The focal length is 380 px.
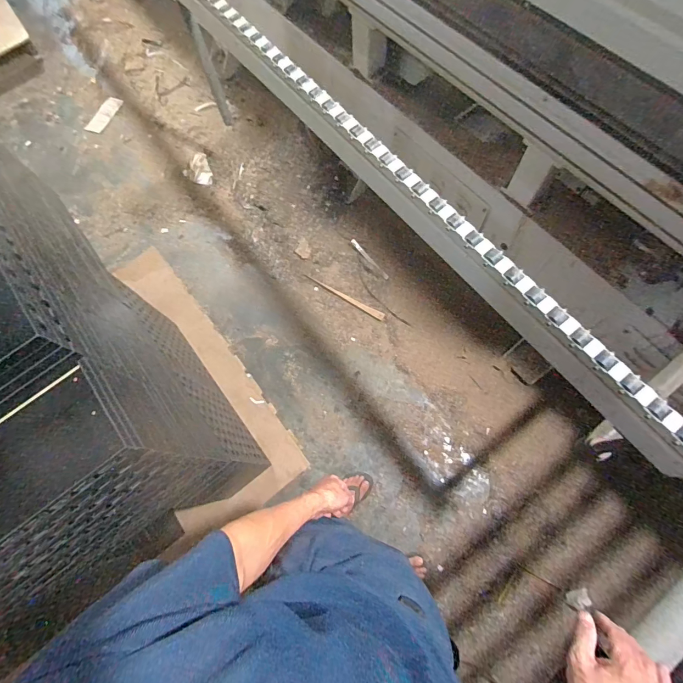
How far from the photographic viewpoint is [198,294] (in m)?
1.749

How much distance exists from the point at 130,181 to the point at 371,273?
1.413 meters

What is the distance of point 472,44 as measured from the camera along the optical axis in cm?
99.4

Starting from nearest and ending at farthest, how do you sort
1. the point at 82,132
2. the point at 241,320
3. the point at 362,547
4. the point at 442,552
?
the point at 362,547 < the point at 442,552 < the point at 241,320 < the point at 82,132

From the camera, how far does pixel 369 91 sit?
1328 mm

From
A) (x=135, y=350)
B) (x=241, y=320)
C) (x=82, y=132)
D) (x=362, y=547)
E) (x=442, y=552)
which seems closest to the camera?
(x=362, y=547)

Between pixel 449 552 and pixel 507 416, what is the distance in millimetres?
552

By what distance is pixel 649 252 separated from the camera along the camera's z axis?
970 mm

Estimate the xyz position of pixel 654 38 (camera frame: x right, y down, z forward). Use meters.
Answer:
(0.549, -0.531, 0.672)

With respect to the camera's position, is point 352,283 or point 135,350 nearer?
point 135,350

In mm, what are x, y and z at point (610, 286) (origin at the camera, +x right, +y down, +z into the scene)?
(726, -147, 1034)

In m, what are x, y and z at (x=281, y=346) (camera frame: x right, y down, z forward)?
(-0.261, 0.023, 1.664)

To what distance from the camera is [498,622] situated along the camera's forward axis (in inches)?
52.20

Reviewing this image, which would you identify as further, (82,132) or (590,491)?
(82,132)

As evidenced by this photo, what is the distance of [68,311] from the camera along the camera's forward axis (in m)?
0.667

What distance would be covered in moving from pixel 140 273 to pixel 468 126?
4.449ft

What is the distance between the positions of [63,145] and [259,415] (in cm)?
202.9

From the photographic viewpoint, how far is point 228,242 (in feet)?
6.074

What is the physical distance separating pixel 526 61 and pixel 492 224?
418 mm

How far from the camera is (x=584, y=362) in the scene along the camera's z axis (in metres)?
0.643

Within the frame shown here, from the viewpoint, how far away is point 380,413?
1.552m

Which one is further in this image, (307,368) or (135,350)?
(307,368)

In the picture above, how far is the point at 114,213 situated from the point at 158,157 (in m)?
0.380
